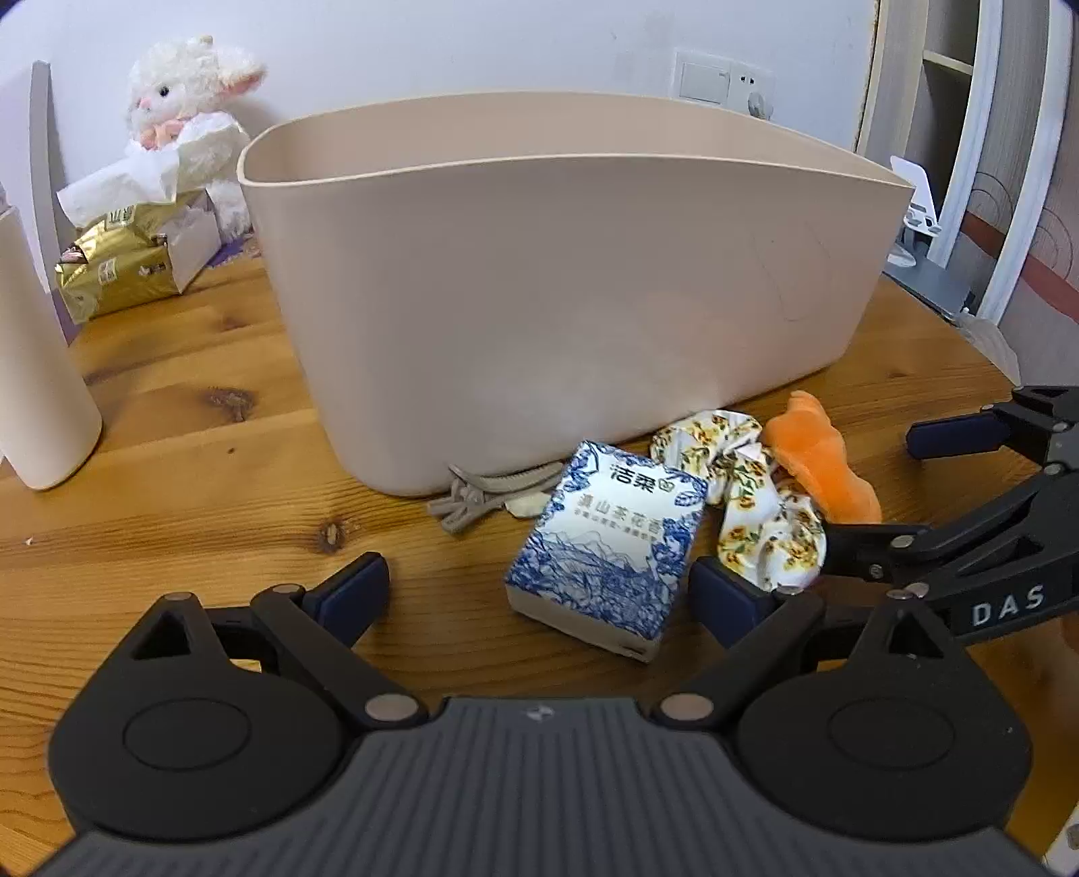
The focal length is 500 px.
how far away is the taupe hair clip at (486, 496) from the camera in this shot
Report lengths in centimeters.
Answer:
16.7 centimeters.
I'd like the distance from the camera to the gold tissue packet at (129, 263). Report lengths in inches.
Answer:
10.9 inches.
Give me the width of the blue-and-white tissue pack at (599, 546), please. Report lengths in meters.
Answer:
0.046 meters.
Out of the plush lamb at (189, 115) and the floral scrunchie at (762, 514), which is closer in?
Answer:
The floral scrunchie.
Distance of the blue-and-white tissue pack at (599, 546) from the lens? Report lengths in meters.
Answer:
0.140 meters.
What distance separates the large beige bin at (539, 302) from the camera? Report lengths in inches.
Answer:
5.0 inches.
